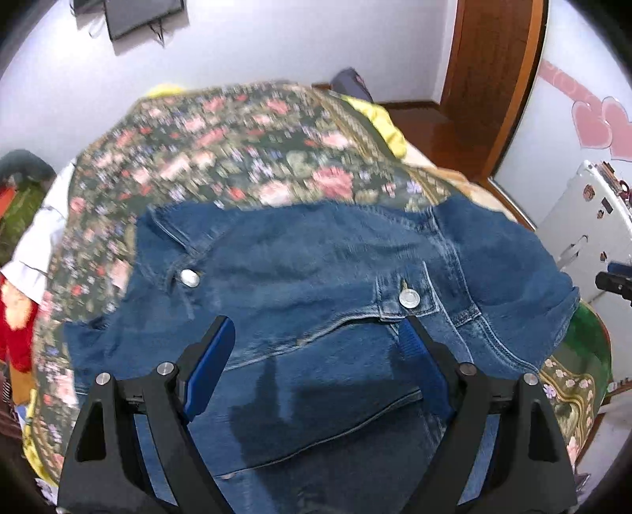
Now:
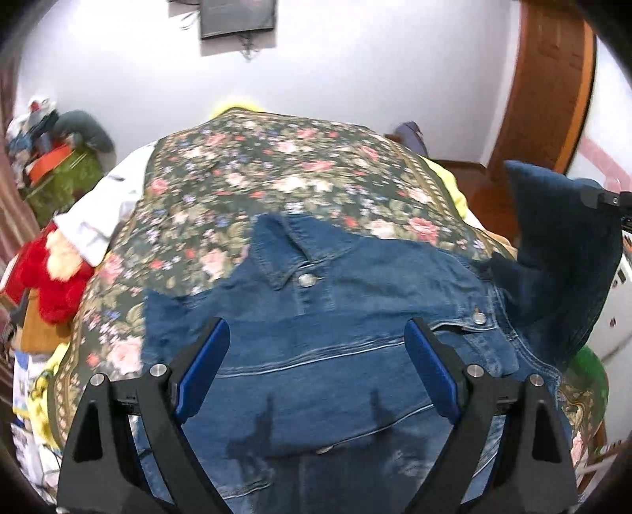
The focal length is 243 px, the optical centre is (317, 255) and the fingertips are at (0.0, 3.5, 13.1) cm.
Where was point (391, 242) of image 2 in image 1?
[280, 209]
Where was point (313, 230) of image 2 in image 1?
[190, 217]
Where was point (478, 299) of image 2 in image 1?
[409, 266]
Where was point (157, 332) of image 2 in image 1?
[78, 363]
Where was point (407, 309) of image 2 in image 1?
[304, 296]
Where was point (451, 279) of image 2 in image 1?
[370, 240]
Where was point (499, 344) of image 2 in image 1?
[445, 337]
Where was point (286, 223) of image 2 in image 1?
[158, 218]
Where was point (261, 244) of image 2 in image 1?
[140, 248]
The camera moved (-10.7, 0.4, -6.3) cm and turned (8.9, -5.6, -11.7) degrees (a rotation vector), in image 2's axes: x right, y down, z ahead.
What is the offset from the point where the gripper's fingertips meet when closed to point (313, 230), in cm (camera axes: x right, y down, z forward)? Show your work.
Same point in image 1: (190, 217)
Lens distortion: too large to triangulate
Estimated depth ≈ 32.4 cm
Right of the camera = (x - centre x) × depth / focal length = (313 - 317) × 32.4 / 243 = -0.5 cm
Down from the camera = (y - centre y) × depth / focal length = (230 - 255) × 32.4 / 243 = -3.3 cm
From the fingertips = (right, down, depth) - fingertips = (-0.5, -3.3, 32.4) - (0.0, 3.5, 13.1) = (-0.5, -6.8, 19.3) cm
Between the fingers? no
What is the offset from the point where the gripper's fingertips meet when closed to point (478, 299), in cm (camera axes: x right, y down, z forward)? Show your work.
Same point in image 1: (409, 266)
Lens distortion: too large to triangulate
Estimated depth ≈ 25.4 cm
Right of the camera ≈ 20.4 cm
Down from the camera ≈ 5.5 cm
From the fingertips = (right, down, depth) - fingertips = (20.4, 5.5, 25.4) - (0.0, 3.5, 13.1) = (20.4, 2.0, 12.3) cm
Between the fingers? no
